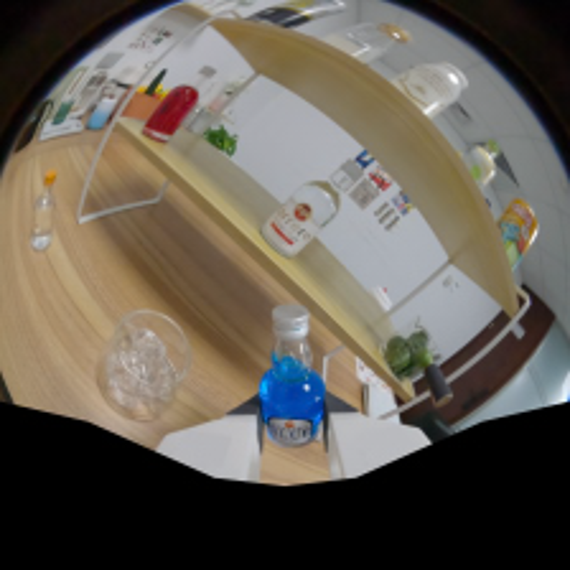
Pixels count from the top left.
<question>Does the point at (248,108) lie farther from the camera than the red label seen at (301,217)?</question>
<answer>yes</answer>
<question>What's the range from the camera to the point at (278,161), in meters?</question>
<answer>1.759</answer>
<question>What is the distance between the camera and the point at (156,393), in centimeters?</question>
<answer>12.3</answer>
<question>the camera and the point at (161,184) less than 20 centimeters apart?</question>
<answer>no</answer>
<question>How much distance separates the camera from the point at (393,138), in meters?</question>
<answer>0.167</answer>
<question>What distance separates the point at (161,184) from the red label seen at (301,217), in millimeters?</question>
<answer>438</answer>
